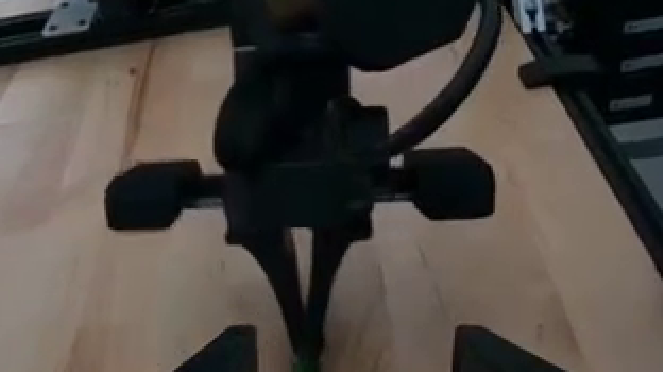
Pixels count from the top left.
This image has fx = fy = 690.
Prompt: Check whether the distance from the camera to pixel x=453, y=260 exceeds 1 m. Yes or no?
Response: no

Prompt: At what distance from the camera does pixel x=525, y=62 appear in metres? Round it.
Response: about 0.56 m

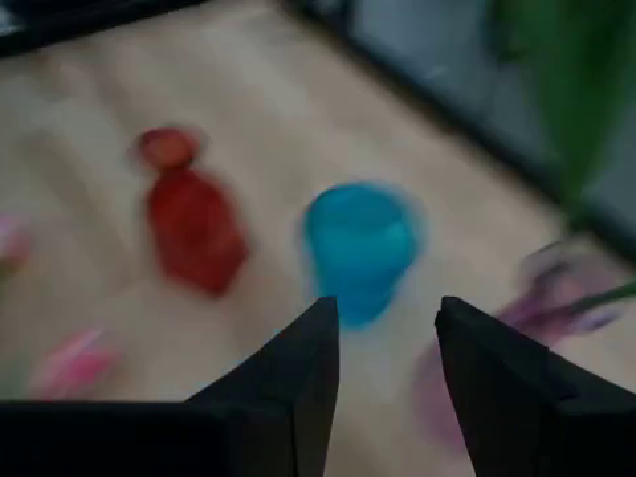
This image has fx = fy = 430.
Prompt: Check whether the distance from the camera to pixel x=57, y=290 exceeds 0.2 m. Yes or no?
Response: yes

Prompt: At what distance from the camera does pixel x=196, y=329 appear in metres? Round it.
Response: about 0.29 m

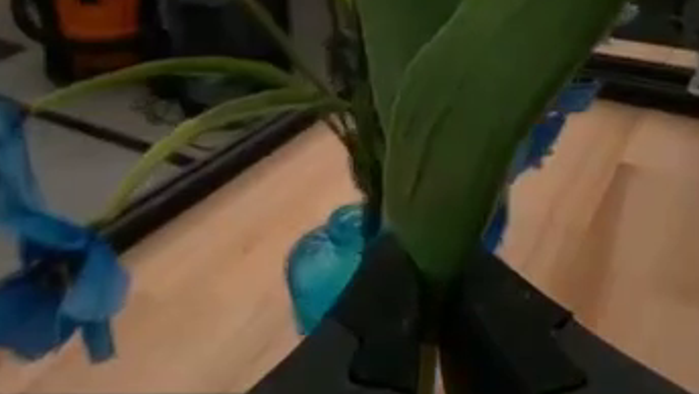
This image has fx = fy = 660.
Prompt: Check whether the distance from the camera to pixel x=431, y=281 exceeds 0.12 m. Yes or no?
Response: no

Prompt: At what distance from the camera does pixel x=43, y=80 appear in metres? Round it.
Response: about 2.85 m

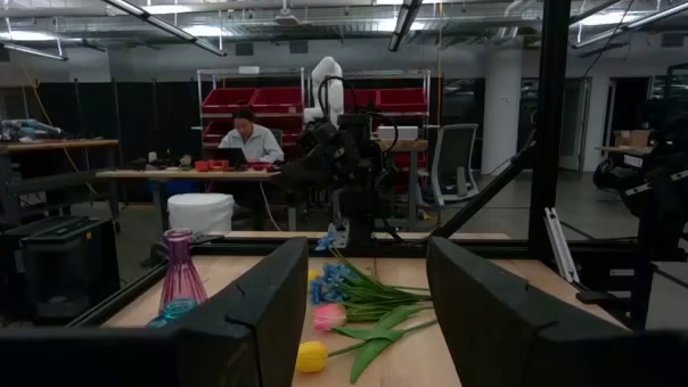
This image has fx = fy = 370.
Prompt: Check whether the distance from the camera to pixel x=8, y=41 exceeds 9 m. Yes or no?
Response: no

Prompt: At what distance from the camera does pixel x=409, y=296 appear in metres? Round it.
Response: about 0.57 m

